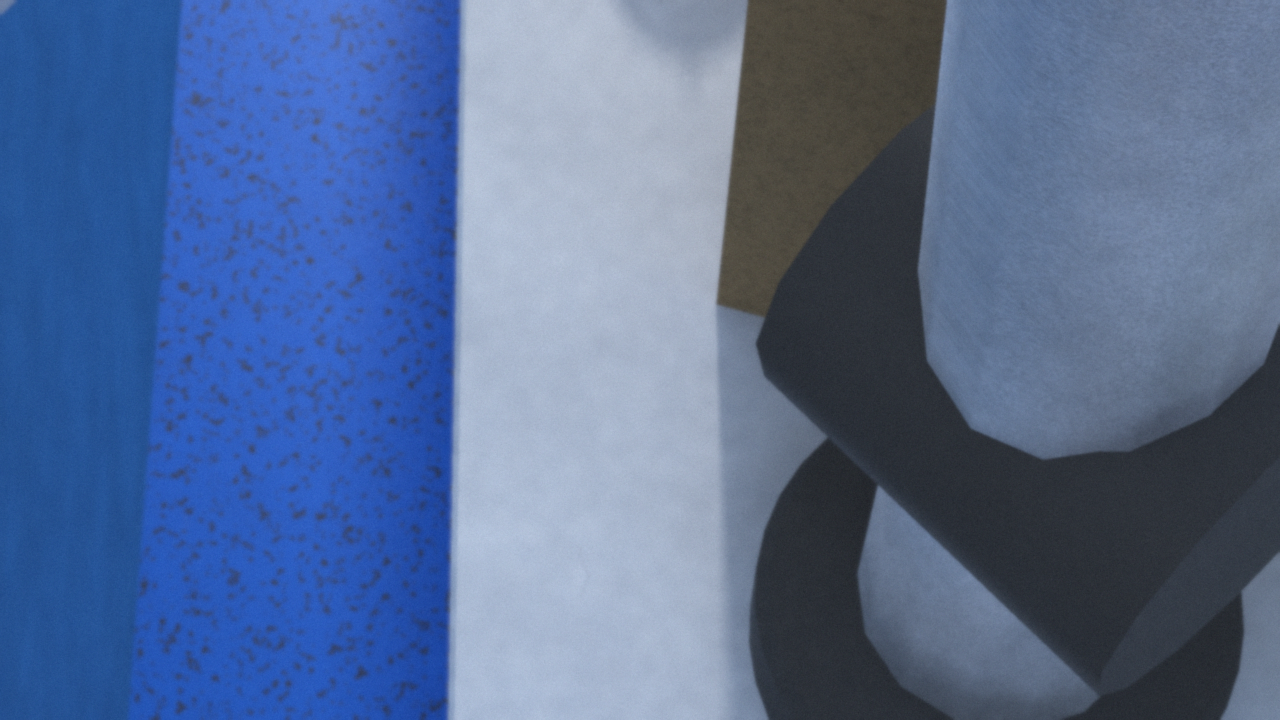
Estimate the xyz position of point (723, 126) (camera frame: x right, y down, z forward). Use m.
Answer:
(0.027, -0.076, 0.929)

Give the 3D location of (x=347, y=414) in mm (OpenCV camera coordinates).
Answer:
(-171, 32, 1661)

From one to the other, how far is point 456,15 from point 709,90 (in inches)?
34.76

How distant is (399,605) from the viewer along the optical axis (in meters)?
1.60

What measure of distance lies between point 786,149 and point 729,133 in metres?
0.12

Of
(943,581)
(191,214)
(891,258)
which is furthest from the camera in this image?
(191,214)

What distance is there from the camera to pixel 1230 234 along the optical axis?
0.55m

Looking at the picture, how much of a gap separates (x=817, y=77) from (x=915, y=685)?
17.1 centimetres

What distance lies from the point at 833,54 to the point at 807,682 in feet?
0.58

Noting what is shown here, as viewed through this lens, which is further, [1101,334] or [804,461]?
[804,461]

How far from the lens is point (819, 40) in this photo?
760 mm

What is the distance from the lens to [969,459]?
65.6cm

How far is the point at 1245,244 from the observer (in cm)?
55.3

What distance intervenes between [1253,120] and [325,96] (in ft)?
4.28

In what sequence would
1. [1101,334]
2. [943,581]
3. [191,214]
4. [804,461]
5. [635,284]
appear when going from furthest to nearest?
[191,214], [635,284], [804,461], [943,581], [1101,334]

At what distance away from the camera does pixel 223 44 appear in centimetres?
178.3

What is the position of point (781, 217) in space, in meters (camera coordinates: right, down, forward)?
(0.042, -0.042, 0.842)

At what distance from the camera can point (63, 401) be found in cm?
135.8

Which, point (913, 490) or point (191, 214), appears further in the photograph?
point (191, 214)

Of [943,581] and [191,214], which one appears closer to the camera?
[943,581]

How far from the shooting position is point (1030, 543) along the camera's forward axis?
65.4cm

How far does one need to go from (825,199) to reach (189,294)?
3.045 ft

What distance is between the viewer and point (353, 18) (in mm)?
1795
